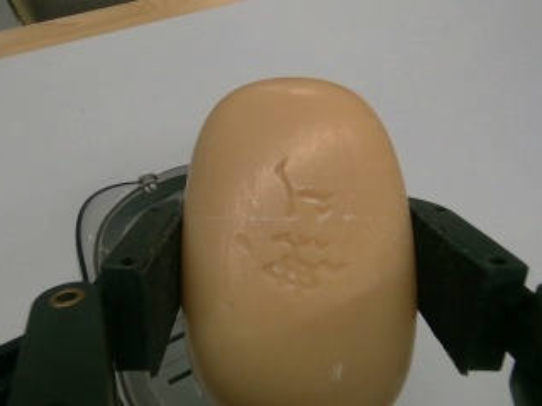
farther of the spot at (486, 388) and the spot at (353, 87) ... The spot at (353, 87).
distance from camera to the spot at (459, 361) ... 7.3 centimetres.
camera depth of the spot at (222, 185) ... 7.5 centimetres.
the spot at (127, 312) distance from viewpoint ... 6.5 centimetres.
